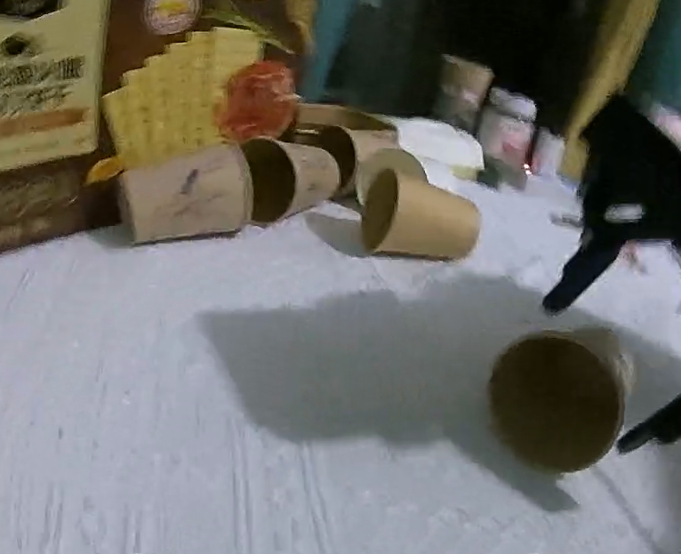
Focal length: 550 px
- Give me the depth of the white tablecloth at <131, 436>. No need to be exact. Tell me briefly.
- 222 millimeters.
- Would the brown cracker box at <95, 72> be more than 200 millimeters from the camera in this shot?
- Yep.
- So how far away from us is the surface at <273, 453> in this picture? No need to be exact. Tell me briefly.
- 231 millimeters, roughly.
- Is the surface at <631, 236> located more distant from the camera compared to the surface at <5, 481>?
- Yep.
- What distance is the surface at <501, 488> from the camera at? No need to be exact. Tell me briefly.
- It's about 239 millimeters away.
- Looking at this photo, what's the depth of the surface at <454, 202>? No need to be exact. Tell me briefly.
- Around 428 millimeters.
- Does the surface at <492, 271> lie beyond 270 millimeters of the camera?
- Yep.
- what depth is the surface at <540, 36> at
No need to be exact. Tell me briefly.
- Its depth is about 1139 millimeters.
